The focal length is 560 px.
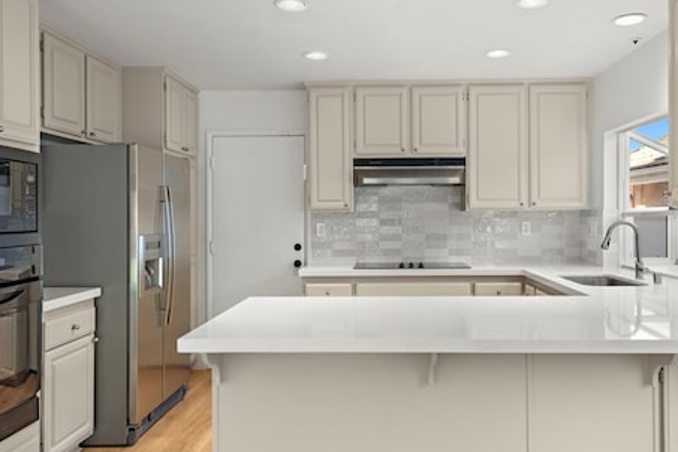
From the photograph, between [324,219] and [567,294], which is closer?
[567,294]

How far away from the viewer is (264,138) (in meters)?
4.69

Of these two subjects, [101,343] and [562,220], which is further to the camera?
[562,220]

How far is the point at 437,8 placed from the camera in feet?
8.95

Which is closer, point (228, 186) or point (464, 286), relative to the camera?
point (464, 286)

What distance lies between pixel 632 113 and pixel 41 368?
359 cm

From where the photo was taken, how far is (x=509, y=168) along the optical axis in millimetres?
4231

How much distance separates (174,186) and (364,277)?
4.79 feet

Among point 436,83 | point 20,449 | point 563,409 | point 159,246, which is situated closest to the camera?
point 563,409

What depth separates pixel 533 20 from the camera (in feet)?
9.46

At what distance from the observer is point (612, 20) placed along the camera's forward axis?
2850 mm

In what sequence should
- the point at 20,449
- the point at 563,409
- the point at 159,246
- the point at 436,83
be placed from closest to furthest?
1. the point at 563,409
2. the point at 20,449
3. the point at 159,246
4. the point at 436,83

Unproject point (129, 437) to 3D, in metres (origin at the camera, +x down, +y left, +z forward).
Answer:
(1.18, 1.16, 3.22)

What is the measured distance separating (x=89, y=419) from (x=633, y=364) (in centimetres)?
276

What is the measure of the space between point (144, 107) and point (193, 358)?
2061 millimetres

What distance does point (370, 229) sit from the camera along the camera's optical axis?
4611 millimetres

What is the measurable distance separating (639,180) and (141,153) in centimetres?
325

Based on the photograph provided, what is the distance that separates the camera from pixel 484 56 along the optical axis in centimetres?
357

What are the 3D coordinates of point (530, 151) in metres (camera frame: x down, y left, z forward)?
(-0.57, -1.49, 4.22)

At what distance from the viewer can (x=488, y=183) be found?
13.9 ft

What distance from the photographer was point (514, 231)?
4520 mm

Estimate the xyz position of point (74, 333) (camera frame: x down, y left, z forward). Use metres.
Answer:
(0.55, 1.37, 3.00)

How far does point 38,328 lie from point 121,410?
2.85ft
